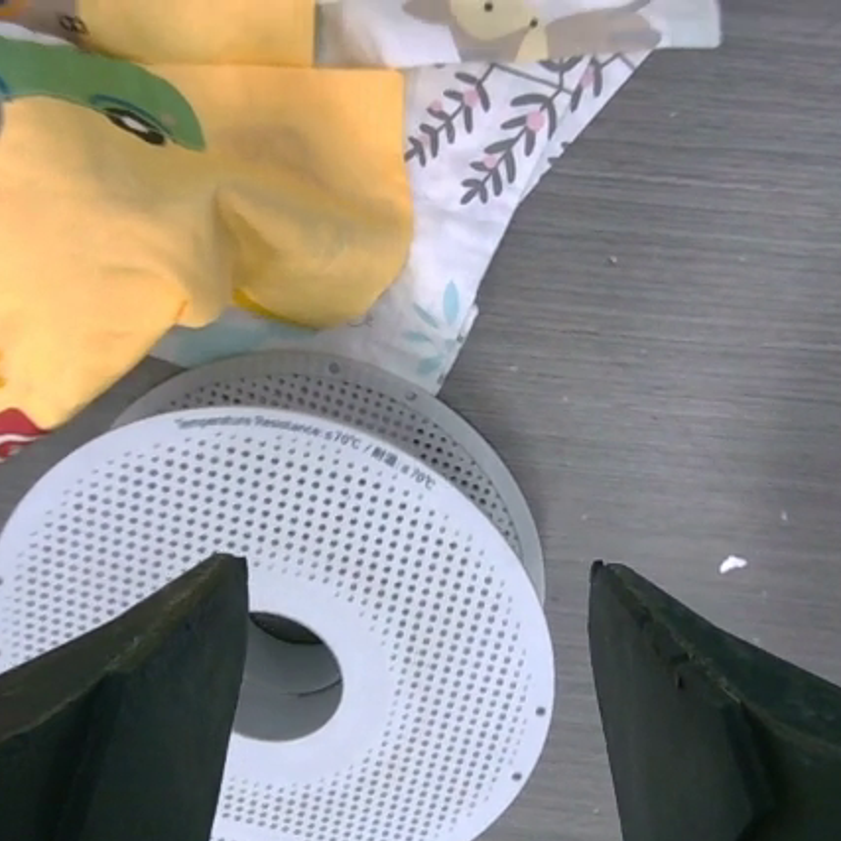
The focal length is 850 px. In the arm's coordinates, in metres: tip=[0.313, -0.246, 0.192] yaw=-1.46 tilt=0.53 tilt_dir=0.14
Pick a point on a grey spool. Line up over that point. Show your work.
Grey spool: pixel (322, 385)
Where the gripper would land: (432, 365)
Gap right in the picture ≈ -0.041 m
Gap up in the picture ≈ -0.008 m
Picture right, in the arm's axes = (cos(yaw), sin(yaw)) = (cos(-1.46), sin(-1.46)) = (0.111, -0.994)
Picture up, in the arm's axes = (-sin(yaw), cos(yaw)) = (0.994, 0.111)
Move = gap right · picture right + gap up · picture up = -0.041 · (0.111, -0.994) + (-0.008) · (0.994, 0.111) = (-0.013, 0.040) m
Goal = tip + move = (0.313, -0.246) + (-0.013, 0.040) = (0.300, -0.206) m
Distance to move = √((-0.013)² + 0.040²) = 0.042 m
Lined up already (within 0.02 m)? 0.042 ≥ 0.02, so no
